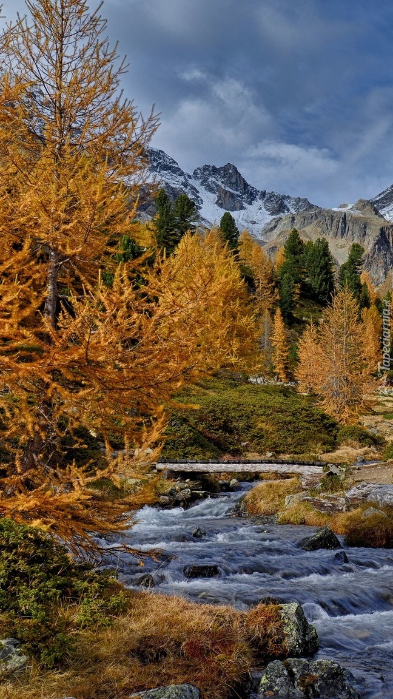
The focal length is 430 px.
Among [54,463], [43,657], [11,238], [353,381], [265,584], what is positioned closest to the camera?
[43,657]

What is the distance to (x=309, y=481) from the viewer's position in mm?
15719

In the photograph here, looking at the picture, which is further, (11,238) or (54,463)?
(54,463)

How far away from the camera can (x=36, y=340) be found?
416cm

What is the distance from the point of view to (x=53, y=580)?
4.79 m

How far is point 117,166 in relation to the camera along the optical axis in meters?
6.11

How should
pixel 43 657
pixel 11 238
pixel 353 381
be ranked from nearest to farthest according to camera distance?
pixel 43 657, pixel 11 238, pixel 353 381

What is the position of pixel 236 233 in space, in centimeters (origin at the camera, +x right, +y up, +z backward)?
(618, 1771, -6581)

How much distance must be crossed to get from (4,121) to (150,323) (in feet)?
11.5

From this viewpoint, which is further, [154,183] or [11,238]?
[154,183]

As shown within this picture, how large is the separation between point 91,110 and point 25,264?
2.58m

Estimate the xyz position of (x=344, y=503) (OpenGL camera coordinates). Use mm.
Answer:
(4511, -4696, -13117)

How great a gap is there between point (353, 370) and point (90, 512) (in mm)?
26569

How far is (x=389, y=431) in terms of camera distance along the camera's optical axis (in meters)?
27.4

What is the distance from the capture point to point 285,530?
12172 mm

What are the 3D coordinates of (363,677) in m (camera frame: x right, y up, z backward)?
(2.01, -3.95, -5.18)

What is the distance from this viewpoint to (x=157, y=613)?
5.33 m

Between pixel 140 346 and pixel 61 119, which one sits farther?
pixel 61 119

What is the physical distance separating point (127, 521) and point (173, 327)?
93.7 inches

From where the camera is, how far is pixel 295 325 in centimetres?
6050

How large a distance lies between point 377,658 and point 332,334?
25.1 meters

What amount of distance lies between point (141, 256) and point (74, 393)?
210 cm

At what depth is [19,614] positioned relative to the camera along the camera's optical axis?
4.29 metres
